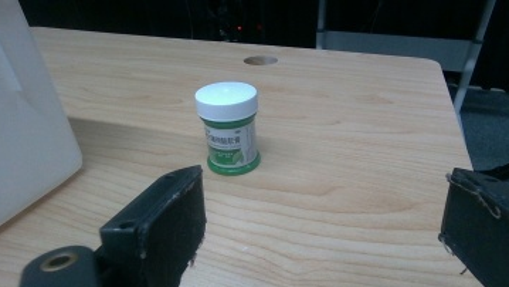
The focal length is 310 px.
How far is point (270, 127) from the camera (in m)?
0.28
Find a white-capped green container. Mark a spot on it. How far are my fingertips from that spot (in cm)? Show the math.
Where the fingertips would meet: at (317, 188), depth: about 11.2 cm
White-capped green container: at (227, 98), depth: about 19.3 cm
Ahead = object depth - fingertip depth = 19.3 - 11.2 = 8.1 cm
Right of the fingertips: about -5.0 cm
Down from the fingertips: about -5.1 cm
Straight-line distance = sqrt(ahead^2 + right^2 + down^2) = sqrt(8.1^2 + (-5.0)^2 + (-5.1)^2) = 10.8 cm
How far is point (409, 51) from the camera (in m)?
1.50
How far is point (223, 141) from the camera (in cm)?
20.3
